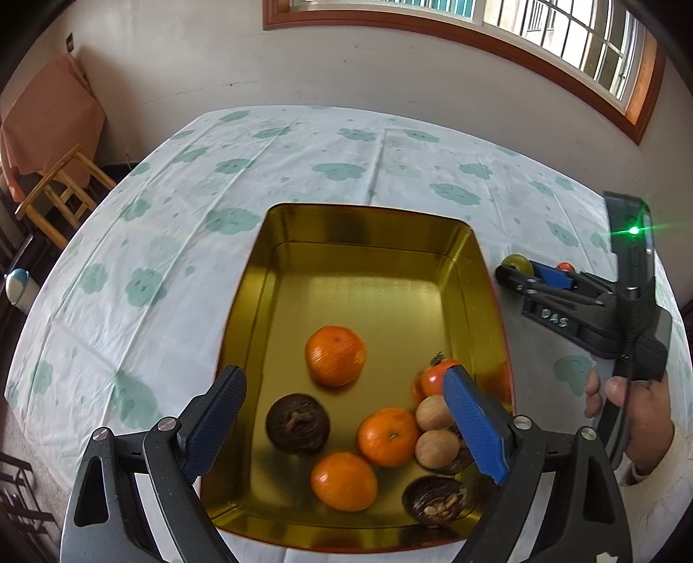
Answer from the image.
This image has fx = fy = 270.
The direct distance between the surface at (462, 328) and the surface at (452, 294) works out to 3.4 centimetres.
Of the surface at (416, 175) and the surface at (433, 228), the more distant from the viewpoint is the surface at (416, 175).
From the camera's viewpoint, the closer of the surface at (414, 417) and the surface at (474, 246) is the surface at (414, 417).
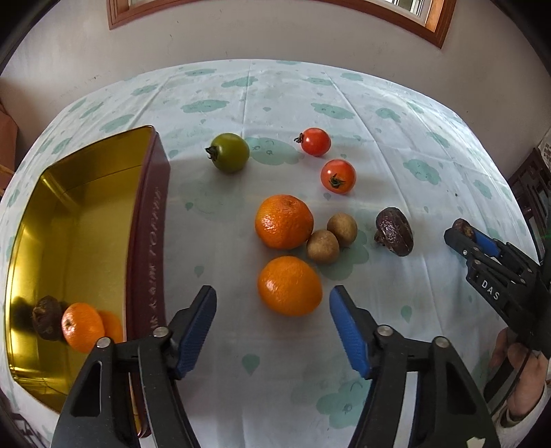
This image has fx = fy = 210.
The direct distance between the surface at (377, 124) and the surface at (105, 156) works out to 36.2 centimetres.
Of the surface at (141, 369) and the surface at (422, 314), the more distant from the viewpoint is the surface at (422, 314).
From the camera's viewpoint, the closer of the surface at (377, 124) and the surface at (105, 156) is the surface at (105, 156).
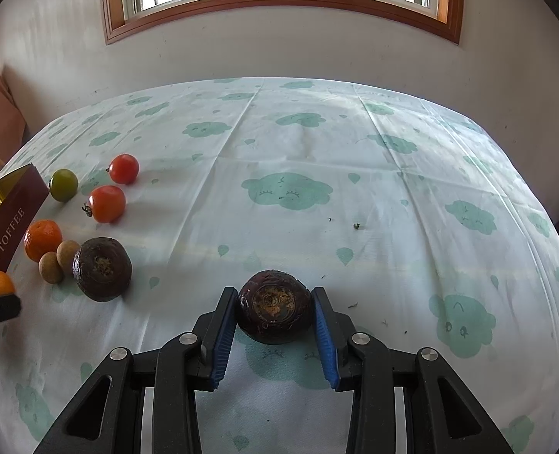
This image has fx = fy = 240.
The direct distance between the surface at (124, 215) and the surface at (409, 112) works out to 44.9 centimetres.
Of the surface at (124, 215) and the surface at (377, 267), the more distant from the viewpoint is the surface at (124, 215).
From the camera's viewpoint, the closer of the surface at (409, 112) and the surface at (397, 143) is the surface at (397, 143).
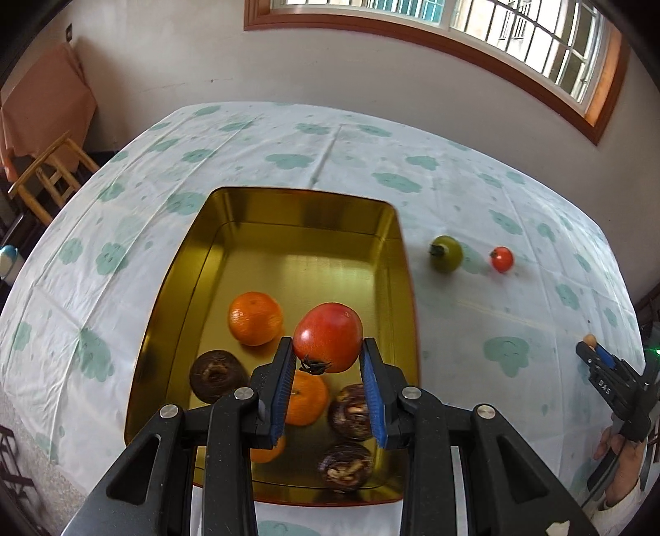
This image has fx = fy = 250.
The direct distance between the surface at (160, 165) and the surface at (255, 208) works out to 25.1 centimetres.
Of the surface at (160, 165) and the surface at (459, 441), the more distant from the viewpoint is the surface at (160, 165).
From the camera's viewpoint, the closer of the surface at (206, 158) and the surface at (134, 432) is the surface at (134, 432).
